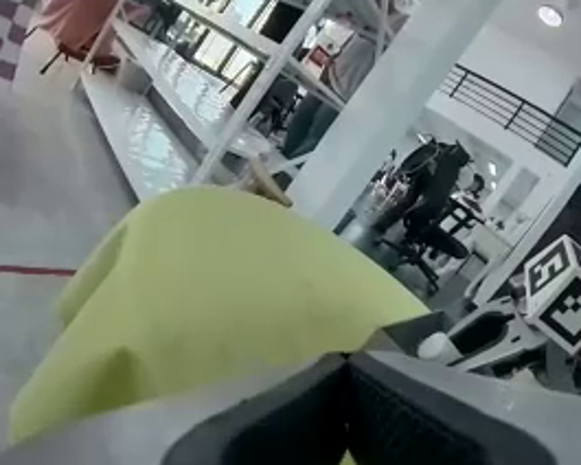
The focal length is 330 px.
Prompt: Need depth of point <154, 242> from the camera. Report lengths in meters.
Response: 0.32 meters or so.

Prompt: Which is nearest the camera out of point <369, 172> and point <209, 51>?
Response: Pretty sure it's point <369, 172>.

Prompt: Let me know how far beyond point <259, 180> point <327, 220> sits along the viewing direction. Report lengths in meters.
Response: About 0.61 meters.

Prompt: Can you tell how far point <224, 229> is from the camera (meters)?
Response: Somewhere near 0.44 meters.

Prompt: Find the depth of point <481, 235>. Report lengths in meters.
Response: It's roughly 3.14 meters from the lens.

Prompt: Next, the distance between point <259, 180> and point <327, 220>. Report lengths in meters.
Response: Somewhere around 0.67 meters.

